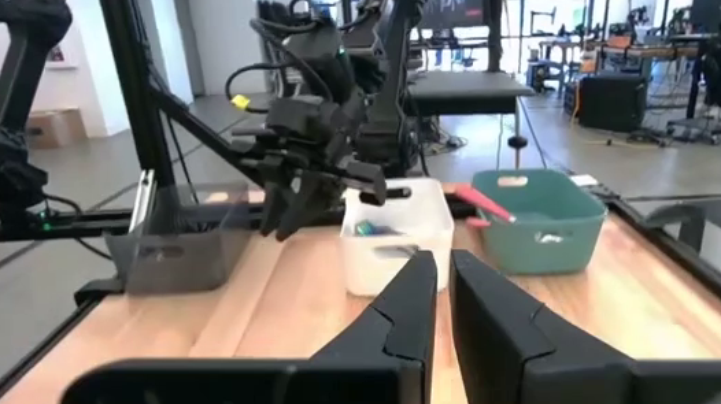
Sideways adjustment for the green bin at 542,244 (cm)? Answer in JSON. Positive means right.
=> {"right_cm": 15.3}
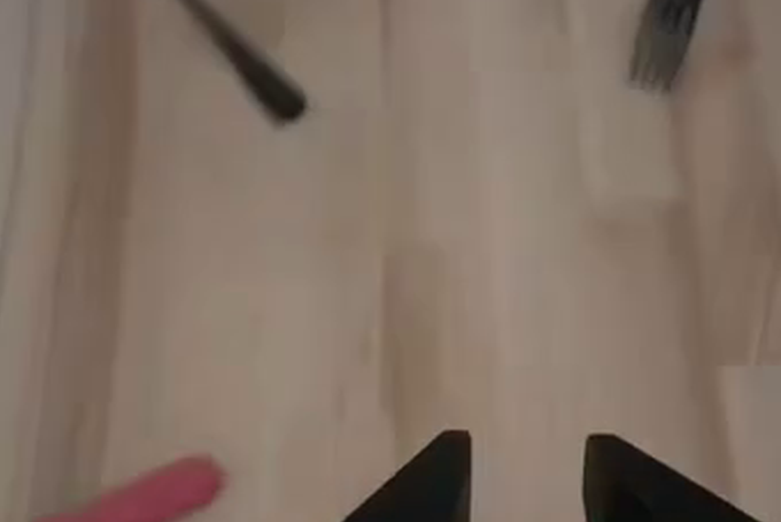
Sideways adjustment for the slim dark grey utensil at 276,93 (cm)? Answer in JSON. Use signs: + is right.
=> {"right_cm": -10.2}
